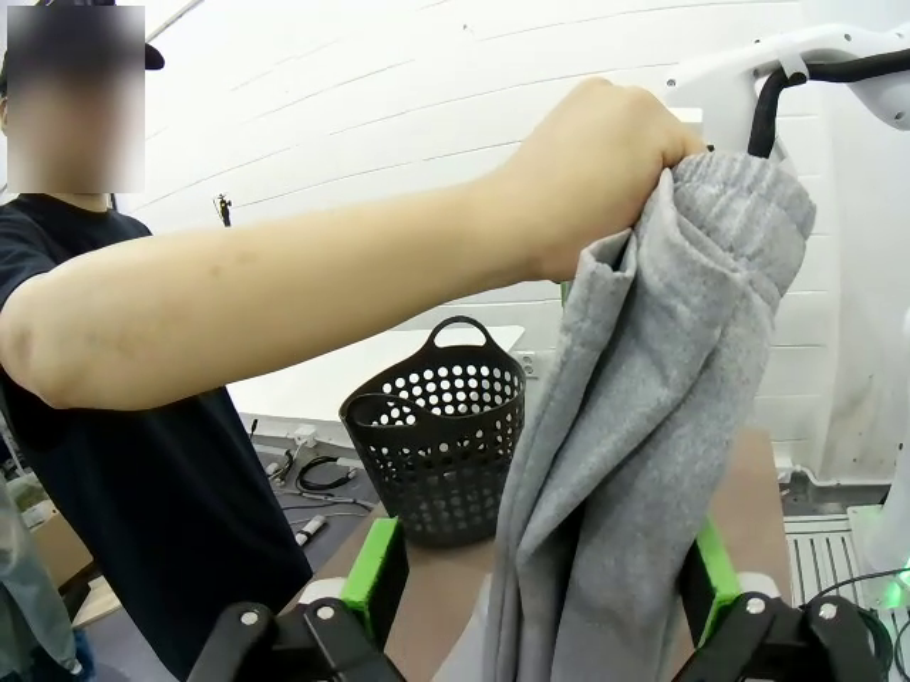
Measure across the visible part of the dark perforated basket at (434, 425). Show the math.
Real span ≈ 23.1 cm
Edge pixels: (379, 497), (524, 384)
Span in the image = √((524 − 379)² + (497 − 384)²) = 184 px
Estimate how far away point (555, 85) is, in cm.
154.0
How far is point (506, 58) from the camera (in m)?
1.559
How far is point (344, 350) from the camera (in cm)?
150.2
